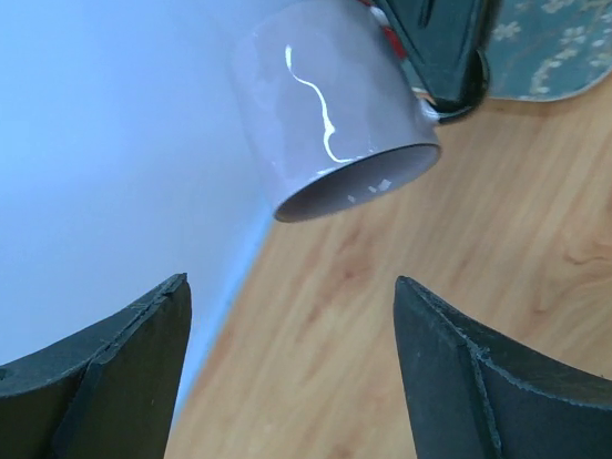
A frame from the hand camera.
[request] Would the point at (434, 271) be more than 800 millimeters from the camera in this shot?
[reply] no
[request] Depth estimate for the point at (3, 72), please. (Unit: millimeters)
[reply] approx. 422 millimeters
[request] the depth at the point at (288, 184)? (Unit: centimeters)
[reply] approx. 21.1 centimeters
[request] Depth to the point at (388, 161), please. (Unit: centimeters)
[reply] approx. 24.2 centimeters
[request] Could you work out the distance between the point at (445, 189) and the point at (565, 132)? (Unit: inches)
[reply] approx. 3.9 inches
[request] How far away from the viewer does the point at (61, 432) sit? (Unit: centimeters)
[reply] approx. 6.5 centimeters
